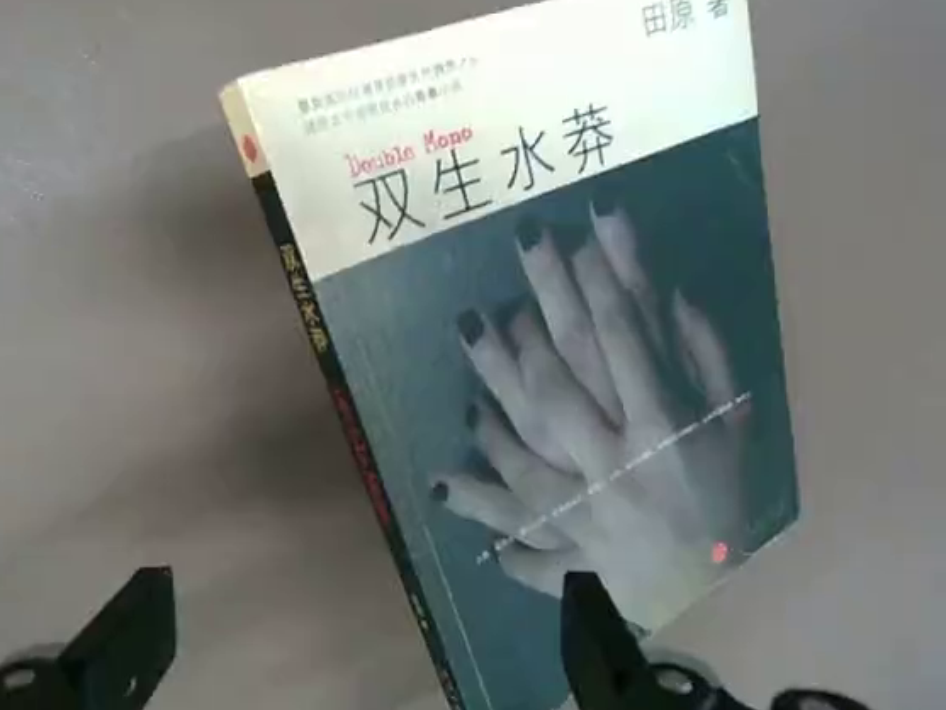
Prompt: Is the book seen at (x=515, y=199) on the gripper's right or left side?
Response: right

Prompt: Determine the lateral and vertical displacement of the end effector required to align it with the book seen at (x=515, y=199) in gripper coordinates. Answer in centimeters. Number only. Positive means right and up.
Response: 3.8, 9.3

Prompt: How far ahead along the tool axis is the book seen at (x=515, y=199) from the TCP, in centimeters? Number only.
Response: 4.4

